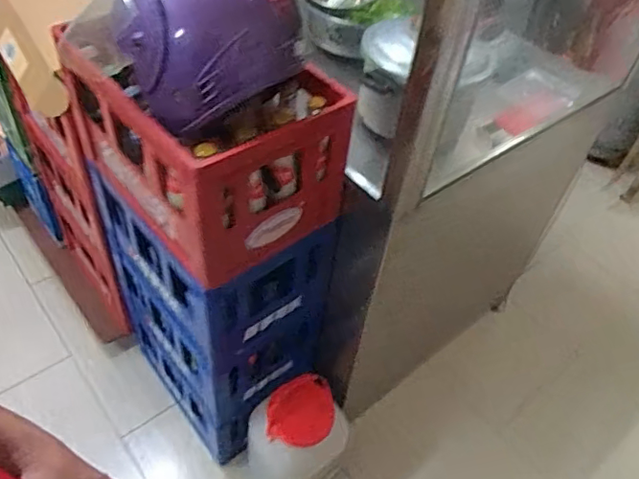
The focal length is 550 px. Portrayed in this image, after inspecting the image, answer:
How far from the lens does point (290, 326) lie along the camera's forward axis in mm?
1158

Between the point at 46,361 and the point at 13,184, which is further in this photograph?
the point at 13,184

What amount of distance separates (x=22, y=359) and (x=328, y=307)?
1.07m

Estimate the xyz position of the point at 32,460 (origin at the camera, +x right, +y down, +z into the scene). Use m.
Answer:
(-0.244, 0.187, 0.466)

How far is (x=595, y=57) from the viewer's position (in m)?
2.32

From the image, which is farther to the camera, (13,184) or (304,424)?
(13,184)

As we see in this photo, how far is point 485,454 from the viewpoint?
1525 millimetres

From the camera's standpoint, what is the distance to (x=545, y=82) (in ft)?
3.95

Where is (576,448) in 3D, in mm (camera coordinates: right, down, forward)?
(719, 586, 1532)

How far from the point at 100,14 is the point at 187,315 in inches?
21.44

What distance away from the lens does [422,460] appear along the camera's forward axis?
1527 mm

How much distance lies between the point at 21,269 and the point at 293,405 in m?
1.16

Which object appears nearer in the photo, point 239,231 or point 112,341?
point 239,231

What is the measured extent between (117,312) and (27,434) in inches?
47.23

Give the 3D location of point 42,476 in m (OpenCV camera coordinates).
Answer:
(-0.233, 0.200, 0.463)

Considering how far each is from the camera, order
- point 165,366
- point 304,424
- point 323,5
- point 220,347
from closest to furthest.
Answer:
point 220,347, point 304,424, point 323,5, point 165,366

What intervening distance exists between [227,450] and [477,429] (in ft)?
2.32

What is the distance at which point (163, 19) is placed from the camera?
68.2 centimetres

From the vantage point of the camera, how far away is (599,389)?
1.65 metres

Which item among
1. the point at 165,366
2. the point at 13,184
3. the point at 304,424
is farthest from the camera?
the point at 13,184

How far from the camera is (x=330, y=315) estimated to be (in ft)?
3.89

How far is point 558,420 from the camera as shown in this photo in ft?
5.19

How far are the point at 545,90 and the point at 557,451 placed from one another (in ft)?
3.24
